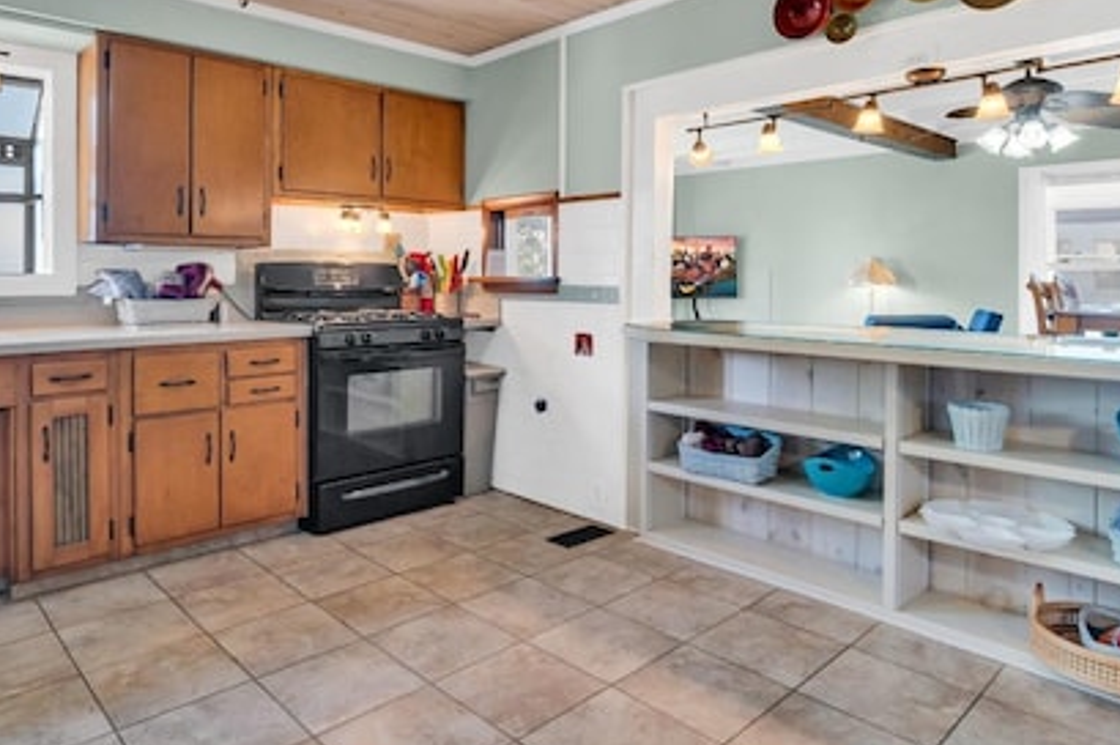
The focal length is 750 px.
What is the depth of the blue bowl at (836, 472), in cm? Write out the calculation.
Endpoints: (801, 469), (880, 469)
Real span ≈ 29.6 cm
Apparent span = 880 − 801 = 79 px
Depth = focal length × real span ÷ apparent span = 750 × 29.6 ÷ 79 = 281.0 cm
